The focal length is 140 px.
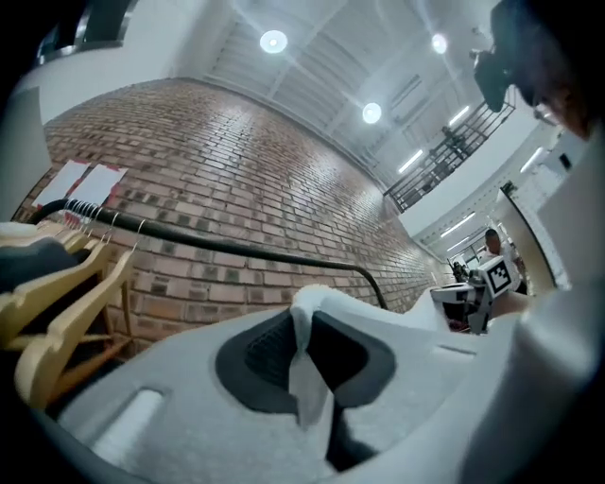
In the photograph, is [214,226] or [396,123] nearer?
[214,226]

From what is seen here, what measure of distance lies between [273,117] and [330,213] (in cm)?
231.5

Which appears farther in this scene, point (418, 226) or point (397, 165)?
point (397, 165)

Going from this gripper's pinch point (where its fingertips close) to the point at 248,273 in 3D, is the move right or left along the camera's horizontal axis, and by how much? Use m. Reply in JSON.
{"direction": "left", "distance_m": 0.201}

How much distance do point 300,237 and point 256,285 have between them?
0.348 meters

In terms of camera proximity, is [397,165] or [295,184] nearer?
[295,184]

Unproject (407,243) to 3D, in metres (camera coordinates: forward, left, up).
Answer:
(2.303, -1.962, -0.069)

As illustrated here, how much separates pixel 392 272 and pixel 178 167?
173.8cm

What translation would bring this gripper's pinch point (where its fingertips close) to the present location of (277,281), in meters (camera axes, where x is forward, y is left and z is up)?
(0.422, 0.104, -0.107)

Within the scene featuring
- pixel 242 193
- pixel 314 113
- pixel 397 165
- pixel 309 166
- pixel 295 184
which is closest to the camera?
pixel 242 193

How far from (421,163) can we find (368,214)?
3167mm

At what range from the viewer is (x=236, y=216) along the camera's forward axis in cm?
58.5

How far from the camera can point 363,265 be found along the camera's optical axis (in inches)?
37.56

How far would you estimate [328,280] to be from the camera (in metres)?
0.685

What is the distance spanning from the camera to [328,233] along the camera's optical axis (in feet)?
3.014

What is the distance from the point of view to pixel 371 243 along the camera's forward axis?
4.091 feet

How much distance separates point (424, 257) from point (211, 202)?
4214 millimetres

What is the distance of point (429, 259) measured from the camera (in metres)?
3.336

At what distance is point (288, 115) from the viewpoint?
3038 mm

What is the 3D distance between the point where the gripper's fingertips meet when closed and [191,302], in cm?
41.4

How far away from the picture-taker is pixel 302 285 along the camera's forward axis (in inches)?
23.07

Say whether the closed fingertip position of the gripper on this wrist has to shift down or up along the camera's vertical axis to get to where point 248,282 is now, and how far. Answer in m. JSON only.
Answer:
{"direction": "down", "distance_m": 0.094}

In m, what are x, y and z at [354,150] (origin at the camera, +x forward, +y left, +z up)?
(4.205, -1.739, 3.010)

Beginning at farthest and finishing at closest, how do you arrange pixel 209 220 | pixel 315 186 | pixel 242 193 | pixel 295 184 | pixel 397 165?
pixel 397 165 > pixel 315 186 > pixel 295 184 > pixel 242 193 > pixel 209 220

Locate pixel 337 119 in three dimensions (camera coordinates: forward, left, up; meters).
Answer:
(3.436, -1.026, 3.579)

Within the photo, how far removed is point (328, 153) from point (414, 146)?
14.284 ft

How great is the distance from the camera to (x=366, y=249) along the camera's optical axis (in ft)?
3.646
